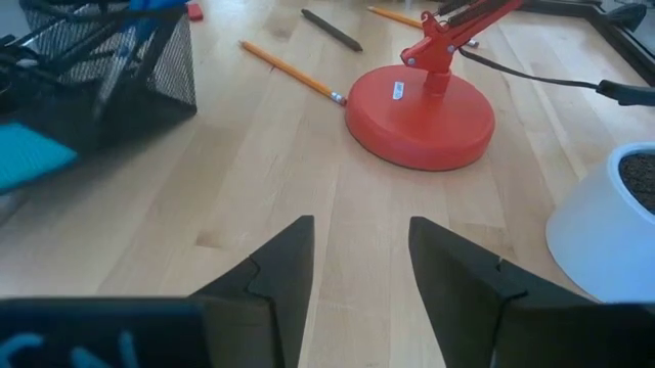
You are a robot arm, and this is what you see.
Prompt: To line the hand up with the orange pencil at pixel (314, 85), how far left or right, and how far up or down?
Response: left: 2.6 cm, up: 2.9 cm

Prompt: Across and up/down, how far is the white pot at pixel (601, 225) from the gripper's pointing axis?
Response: right: 16.1 cm, down: 4.1 cm

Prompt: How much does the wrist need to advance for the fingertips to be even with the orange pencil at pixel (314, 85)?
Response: 29.6 cm

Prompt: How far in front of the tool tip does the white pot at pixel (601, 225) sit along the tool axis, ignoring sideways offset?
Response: 9.2 cm

